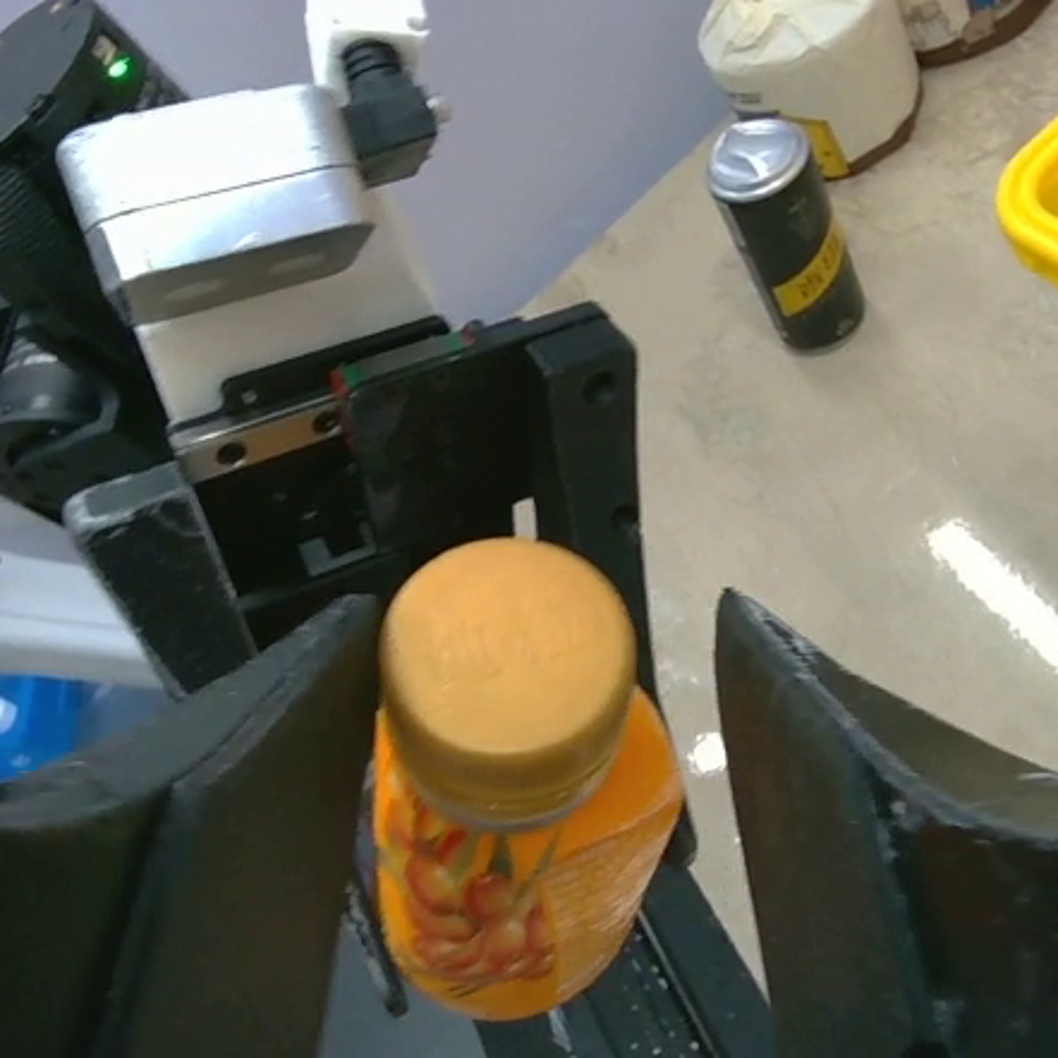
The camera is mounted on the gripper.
Let me know whether the gold-orange cap exceeds 0.06 meters in width. (Y/N)
Answer: N
How wide is the dark can at (764, 178) where the fingers would close on it? (Unit: metres)
Answer: Probably around 0.05 meters.
